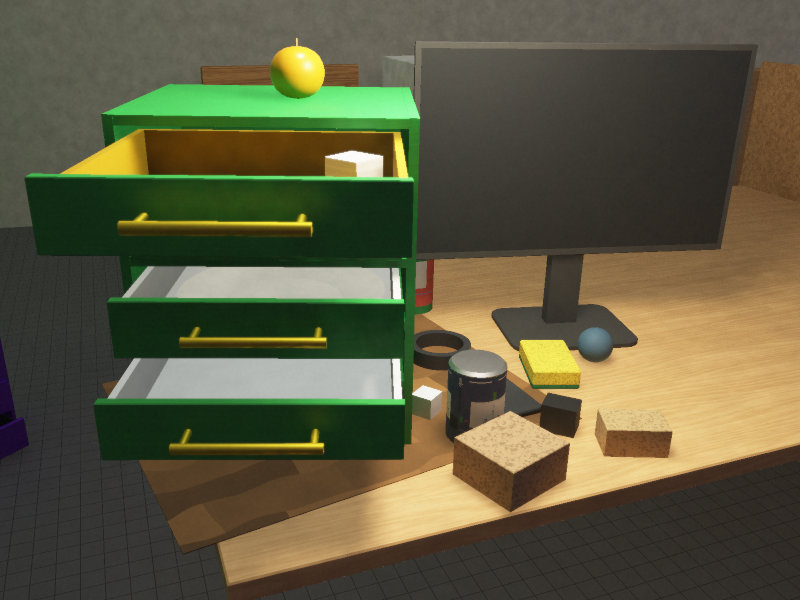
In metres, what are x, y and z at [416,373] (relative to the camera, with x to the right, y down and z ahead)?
(0.025, 0.112, 1.158)

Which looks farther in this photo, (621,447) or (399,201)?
(621,447)

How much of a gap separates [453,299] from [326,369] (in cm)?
53.1

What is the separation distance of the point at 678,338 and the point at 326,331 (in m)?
0.74

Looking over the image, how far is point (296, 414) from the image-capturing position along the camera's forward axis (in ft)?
2.48

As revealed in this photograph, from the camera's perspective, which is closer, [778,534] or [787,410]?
[787,410]

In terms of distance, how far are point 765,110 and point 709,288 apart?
102.3 centimetres

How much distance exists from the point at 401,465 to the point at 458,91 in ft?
1.85

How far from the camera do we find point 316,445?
0.73 meters

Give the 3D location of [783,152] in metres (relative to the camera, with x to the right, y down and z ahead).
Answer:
(1.120, -0.431, 2.215)

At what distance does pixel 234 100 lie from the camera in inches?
36.70

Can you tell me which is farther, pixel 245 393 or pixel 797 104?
pixel 797 104

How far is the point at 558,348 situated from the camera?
3.867 ft

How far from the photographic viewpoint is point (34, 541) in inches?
72.05

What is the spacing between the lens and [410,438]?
972 millimetres

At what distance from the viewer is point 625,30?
4.61 m

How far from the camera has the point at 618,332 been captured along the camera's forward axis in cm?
129.2

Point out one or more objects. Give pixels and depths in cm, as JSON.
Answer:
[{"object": "block", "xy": [560, 414], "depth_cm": 99.1}, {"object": "can", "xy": [474, 390], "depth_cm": 93.0}]
